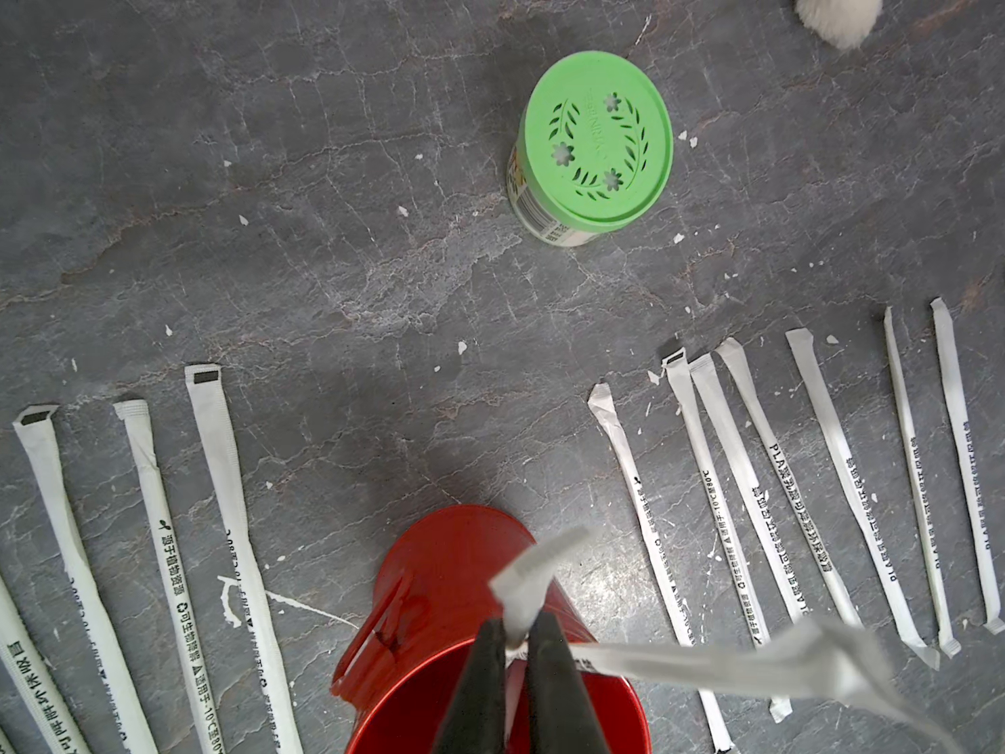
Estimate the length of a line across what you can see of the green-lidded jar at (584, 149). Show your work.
Physical span ≈ 6.8 cm
Edges: (518, 130), (668, 175)
Span in pixels = √((668 − 518)² + (175 − 130)²) = 157 px
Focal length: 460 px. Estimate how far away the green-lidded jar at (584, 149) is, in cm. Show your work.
Depth = focal length × physical span / span in pixels = 460 × 6.8 / 157 = 19.9 cm
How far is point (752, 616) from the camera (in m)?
0.28
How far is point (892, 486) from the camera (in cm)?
30.3
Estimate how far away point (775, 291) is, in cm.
27.6
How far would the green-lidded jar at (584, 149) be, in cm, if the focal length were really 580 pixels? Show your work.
Depth = focal length × physical span / span in pixels = 580 × 6.8 / 157 = 25.1 cm
